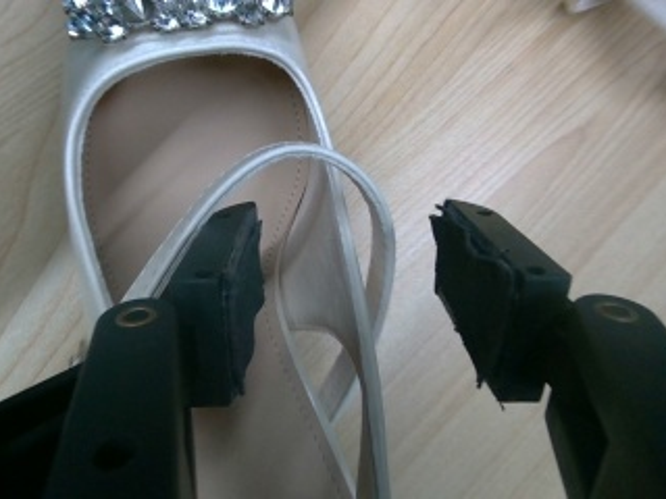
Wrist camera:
Judging by eye, pixel column 519, row 159 is 7 inches from the camera.
A string stretched from pixel column 463, row 117 to pixel column 275, row 146 would measure 3 inches.
The estimated distance from pixel column 130, row 117 to pixel column 538, row 287 is 5 inches.
The segment joining pixel column 465, row 119 and pixel column 456, row 223 has a length of 3 inches.
From the camera's viewpoint, the closer of pixel column 130, row 117 and pixel column 463, row 117 is pixel column 130, row 117.
Of pixel column 465, row 119 and pixel column 456, row 223, nearest the camera position is pixel column 456, row 223.
From the viewpoint of this photo, pixel column 538, row 287 is 3 inches away.
From where the picture was taken, pixel column 275, row 146 is about 5 inches away.
